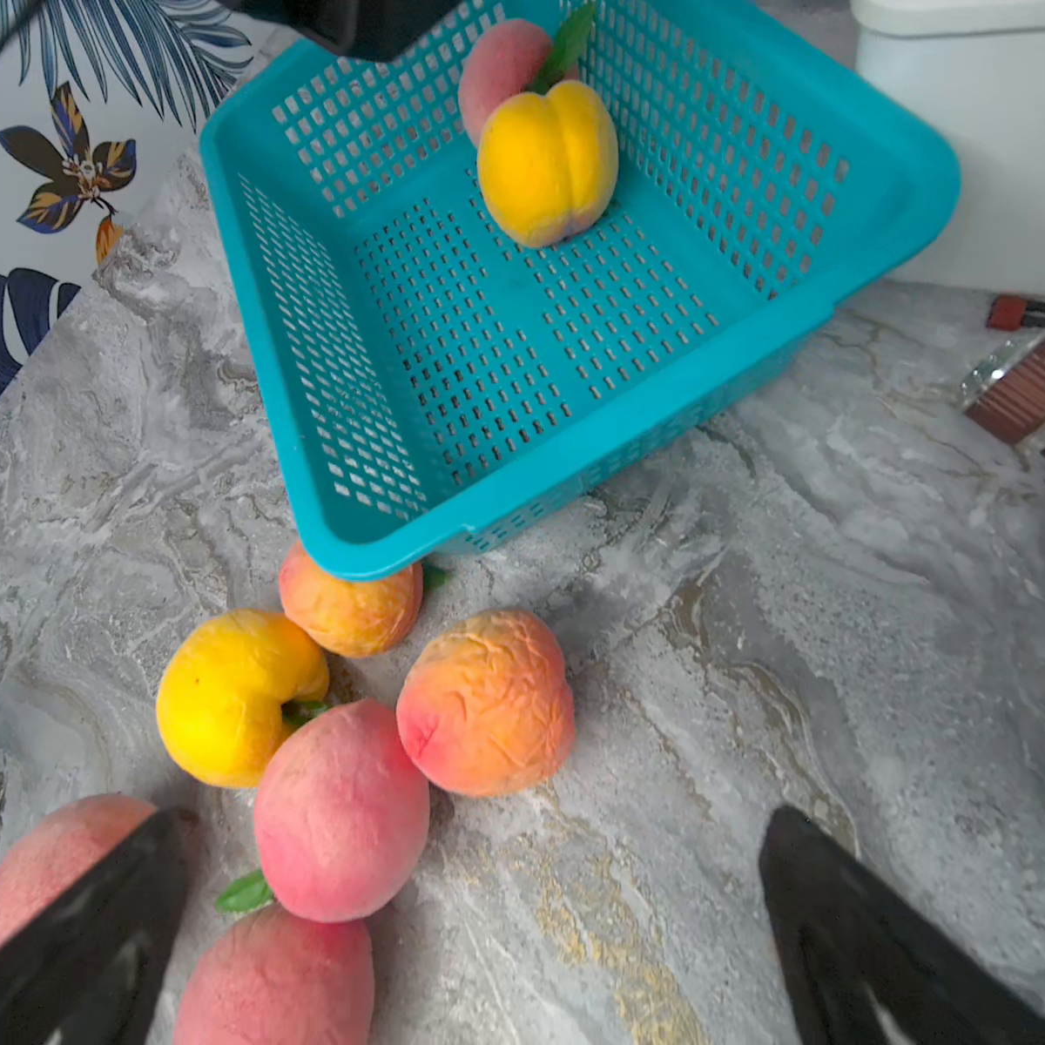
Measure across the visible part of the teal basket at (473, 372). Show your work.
True size ≈ 28.4 cm
Edges: (248, 335), (948, 148)
Size in pixels = √((948 − 248)² + (335 − 148)²) = 725 px
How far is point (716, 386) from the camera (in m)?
0.19
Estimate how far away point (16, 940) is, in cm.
6.7
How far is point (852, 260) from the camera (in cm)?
19.0
